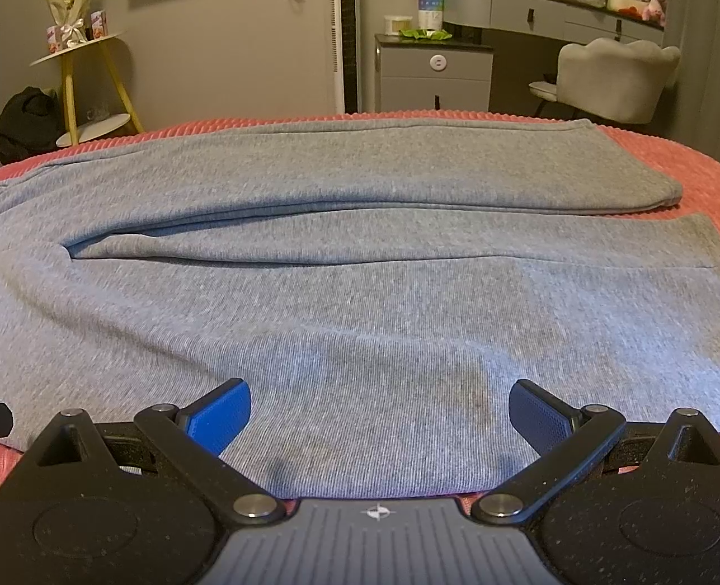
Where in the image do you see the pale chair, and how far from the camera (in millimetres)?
[614, 74], 1054 millimeters
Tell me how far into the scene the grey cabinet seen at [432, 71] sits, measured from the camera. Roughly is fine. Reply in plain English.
The distance from the camera to the grey cabinet seen at [432, 71] is 1300 millimeters.
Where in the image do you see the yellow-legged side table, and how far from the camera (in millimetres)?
[88, 74], 1630 millimeters
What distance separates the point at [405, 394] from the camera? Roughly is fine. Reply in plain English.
The distance between the camera and the point at [405, 394] comes out to 212 millimeters.
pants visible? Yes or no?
yes
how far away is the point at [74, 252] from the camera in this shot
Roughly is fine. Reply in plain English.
Seen from the camera, the point at [74, 252] lies at a depth of 335 millimeters.
